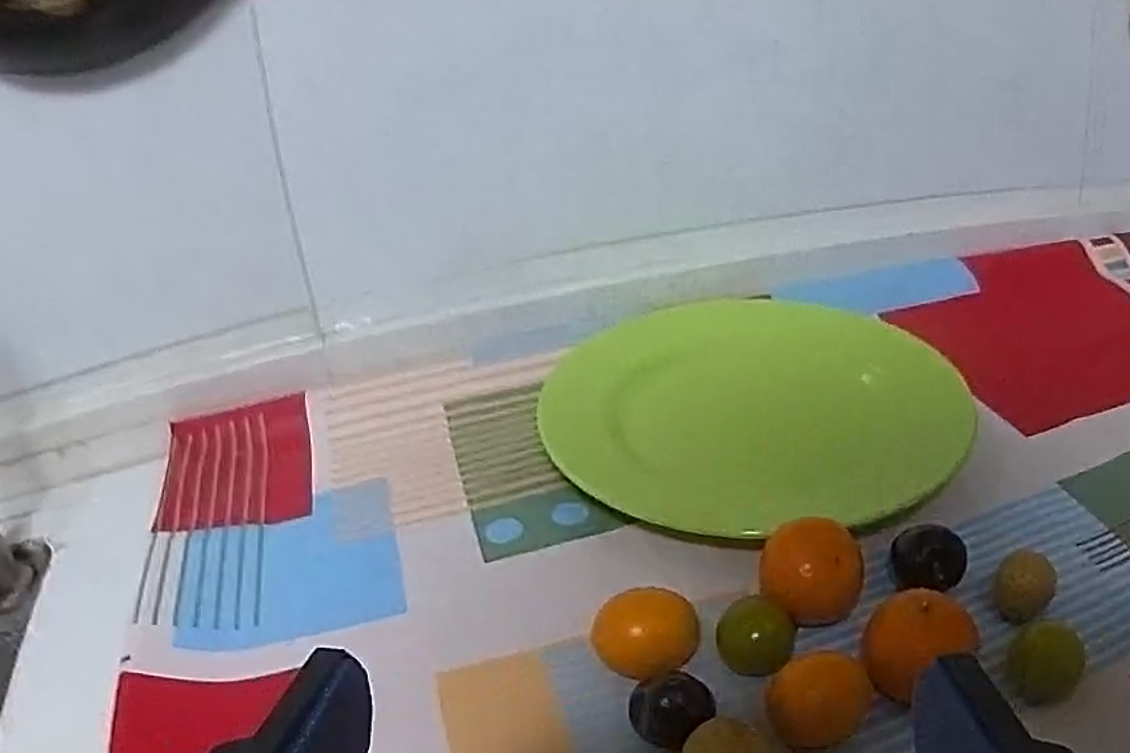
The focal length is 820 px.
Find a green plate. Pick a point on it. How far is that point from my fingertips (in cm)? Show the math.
Where the fingertips would meet: pixel (639, 656), depth ≈ 13.1 cm
Green plate: pixel (705, 419), depth ≈ 42.2 cm
Forward = object depth - fingertip depth = 42.2 - 13.1 = 29.1 cm
Right of the fingertips ≈ 3.4 cm
Down from the fingertips ≈ -4.7 cm
Distance = √(forward² + right² + down²) = √(29.1² + 3.4² + (-4.7)²) = 29.7 cm
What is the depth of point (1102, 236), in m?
0.589
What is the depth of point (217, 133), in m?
0.377
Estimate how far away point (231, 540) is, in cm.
36.2
